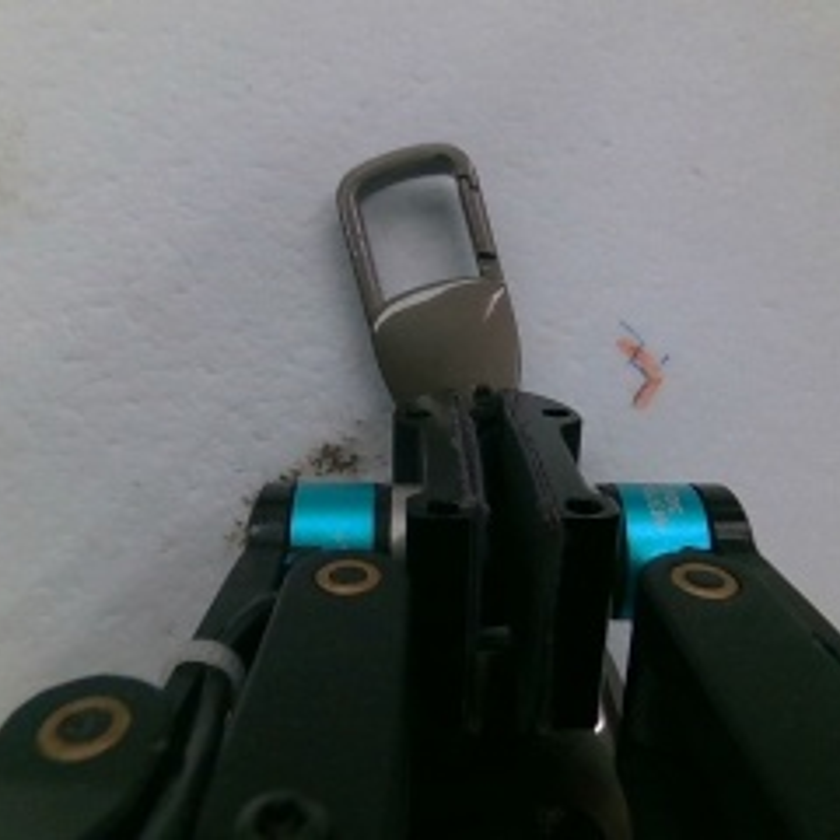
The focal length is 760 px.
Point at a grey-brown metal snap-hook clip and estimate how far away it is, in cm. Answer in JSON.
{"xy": [446, 334], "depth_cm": 9.5}
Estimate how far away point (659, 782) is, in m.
0.070
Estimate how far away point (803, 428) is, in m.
0.121
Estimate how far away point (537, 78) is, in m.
0.128
